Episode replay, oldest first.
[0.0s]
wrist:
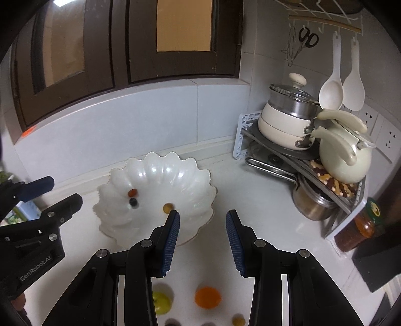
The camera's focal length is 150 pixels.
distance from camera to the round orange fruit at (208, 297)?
0.192 m

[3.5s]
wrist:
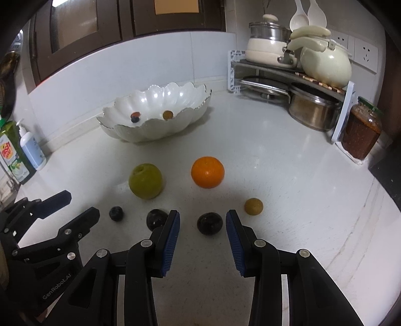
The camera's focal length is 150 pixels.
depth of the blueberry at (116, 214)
0.178 m

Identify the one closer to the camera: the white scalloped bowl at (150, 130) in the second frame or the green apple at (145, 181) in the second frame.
The green apple

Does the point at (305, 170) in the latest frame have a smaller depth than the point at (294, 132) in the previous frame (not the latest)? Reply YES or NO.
YES

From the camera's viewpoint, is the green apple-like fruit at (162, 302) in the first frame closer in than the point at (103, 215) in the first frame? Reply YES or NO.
YES

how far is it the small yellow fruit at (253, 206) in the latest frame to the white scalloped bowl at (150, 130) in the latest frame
0.206 m

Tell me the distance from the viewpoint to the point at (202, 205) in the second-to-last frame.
0.334 m

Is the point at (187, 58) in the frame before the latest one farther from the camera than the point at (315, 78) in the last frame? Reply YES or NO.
YES

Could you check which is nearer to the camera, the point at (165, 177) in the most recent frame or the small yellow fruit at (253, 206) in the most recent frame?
The small yellow fruit at (253, 206) in the most recent frame

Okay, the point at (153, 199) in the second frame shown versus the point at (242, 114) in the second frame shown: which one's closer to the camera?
The point at (153, 199) in the second frame shown

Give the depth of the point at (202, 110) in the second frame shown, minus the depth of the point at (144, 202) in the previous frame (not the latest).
-0.074 m

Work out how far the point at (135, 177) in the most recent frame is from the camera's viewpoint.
0.183 m

